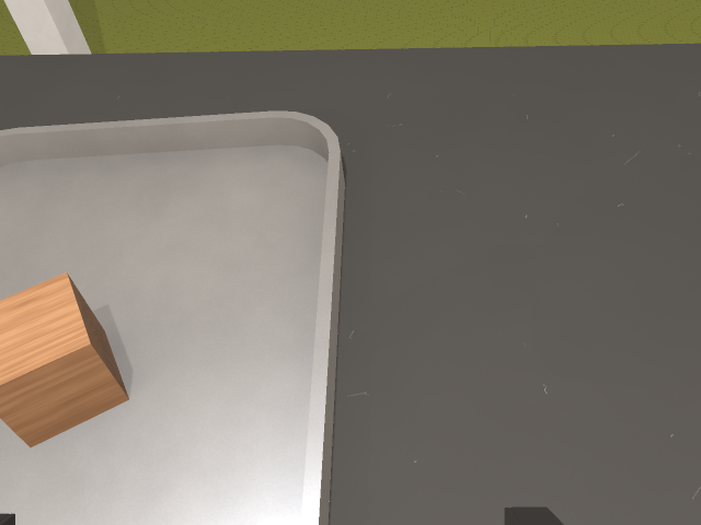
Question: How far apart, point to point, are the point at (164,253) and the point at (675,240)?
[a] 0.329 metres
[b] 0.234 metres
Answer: b

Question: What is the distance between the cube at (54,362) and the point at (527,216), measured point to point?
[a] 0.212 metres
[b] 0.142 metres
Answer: a

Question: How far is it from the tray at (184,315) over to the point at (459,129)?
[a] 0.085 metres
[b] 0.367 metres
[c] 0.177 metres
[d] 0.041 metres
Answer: c

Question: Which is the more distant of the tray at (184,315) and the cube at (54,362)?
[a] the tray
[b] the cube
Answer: a

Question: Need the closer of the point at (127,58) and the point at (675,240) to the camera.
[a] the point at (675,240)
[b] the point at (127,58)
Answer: a

